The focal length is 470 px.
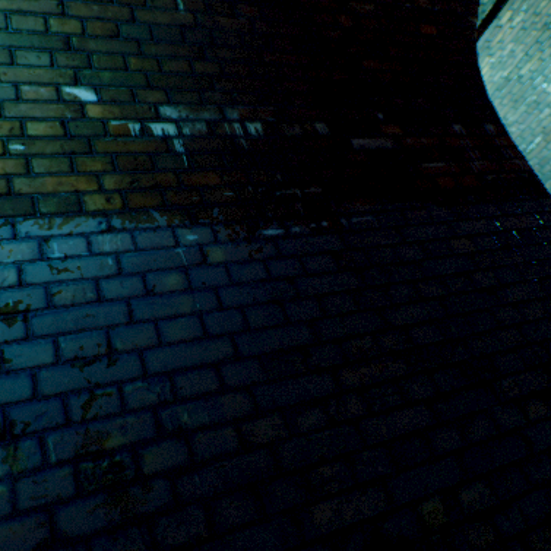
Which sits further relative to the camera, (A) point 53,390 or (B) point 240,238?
(B) point 240,238

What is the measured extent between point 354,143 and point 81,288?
155 centimetres

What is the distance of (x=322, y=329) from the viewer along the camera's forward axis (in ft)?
5.66

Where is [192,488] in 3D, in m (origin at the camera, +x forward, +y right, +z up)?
(1.26, -0.24, -0.59)

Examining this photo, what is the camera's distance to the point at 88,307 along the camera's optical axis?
56.3 inches

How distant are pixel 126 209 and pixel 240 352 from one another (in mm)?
680

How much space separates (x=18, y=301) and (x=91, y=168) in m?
0.62

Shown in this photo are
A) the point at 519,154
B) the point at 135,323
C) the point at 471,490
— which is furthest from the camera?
the point at 519,154

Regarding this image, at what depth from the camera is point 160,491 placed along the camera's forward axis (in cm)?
123

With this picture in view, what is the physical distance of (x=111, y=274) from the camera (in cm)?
152

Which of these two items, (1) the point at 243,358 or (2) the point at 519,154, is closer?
(1) the point at 243,358

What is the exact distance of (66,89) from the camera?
185 centimetres

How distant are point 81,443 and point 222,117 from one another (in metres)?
1.52

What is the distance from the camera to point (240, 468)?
52.9 inches

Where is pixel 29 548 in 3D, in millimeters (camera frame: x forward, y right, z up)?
(1048, -590, -653)

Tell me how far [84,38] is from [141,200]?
0.88m

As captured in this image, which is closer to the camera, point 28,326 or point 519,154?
point 28,326

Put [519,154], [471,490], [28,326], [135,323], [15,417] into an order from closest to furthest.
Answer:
[15,417] → [28,326] → [135,323] → [471,490] → [519,154]

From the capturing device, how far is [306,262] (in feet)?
6.15

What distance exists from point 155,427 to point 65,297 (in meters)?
0.50

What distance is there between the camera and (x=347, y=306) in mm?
1829

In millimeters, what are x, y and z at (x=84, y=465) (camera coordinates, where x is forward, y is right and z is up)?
(1188, -515, -507)

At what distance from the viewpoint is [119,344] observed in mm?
1405
